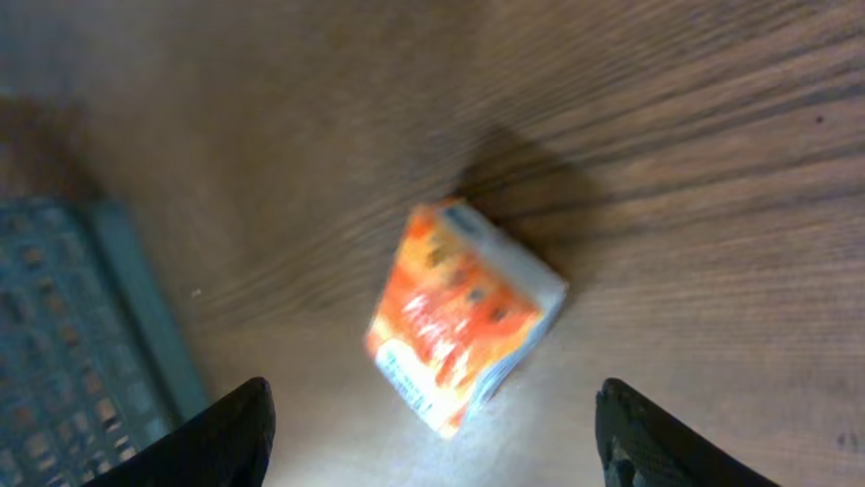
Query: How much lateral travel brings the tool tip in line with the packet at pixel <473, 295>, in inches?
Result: 0.5 in right.
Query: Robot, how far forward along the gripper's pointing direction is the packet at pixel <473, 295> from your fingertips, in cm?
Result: Around 3.7 cm.
